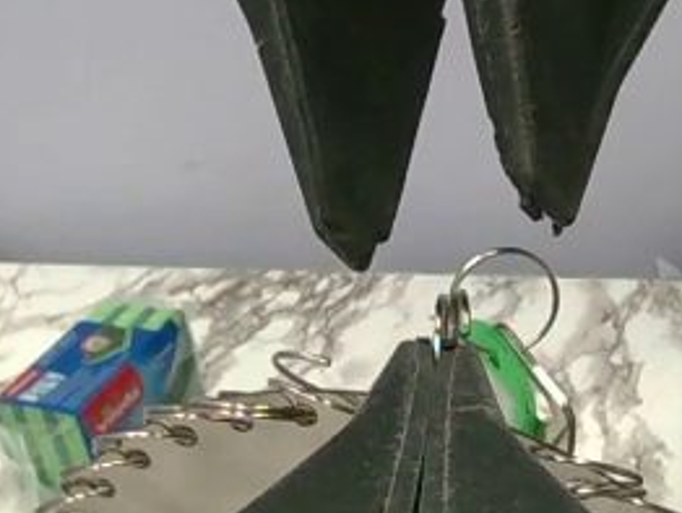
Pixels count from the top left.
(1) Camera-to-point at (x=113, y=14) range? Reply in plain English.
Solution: About 87.0 cm from the camera.
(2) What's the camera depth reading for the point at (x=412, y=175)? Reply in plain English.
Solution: Close to 85.4 cm.
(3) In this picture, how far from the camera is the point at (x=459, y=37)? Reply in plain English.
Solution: It's roughly 78.3 cm from the lens.
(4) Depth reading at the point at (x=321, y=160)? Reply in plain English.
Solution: I'd estimate 16.5 cm.
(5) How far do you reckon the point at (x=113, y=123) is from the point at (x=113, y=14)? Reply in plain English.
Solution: Approximately 10.0 cm.
